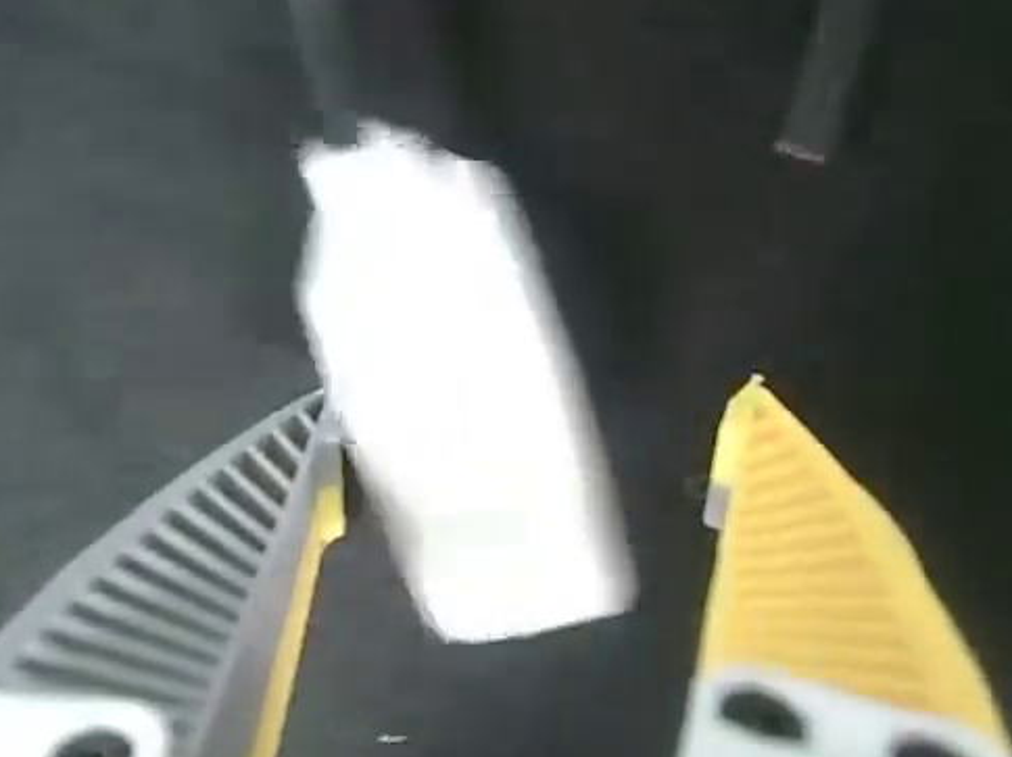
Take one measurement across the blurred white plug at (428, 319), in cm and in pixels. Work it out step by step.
Actual size ≈ 6.4 cm
Opposite edges: (358, 125), (542, 631)
Size in the image = √((542 - 358)² + (631 - 125)²) = 538 px
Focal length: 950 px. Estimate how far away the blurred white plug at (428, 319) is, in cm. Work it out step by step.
Depth = focal length × actual size / size in the image = 950 × 6.4 / 538 = 11.3 cm
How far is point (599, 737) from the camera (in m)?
0.147
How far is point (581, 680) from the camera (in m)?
0.143
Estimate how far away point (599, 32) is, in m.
0.110
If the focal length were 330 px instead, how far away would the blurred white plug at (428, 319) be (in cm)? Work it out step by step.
Depth = focal length × actual size / size in the image = 330 × 6.4 / 538 = 3.9 cm
